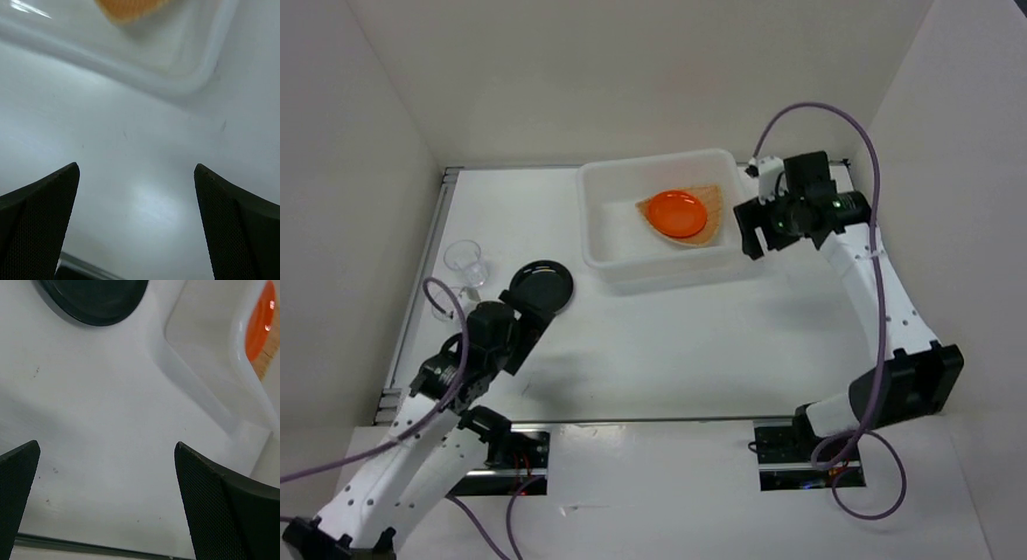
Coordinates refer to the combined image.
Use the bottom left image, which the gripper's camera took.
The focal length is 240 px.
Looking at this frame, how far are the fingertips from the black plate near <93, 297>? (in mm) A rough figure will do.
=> 167
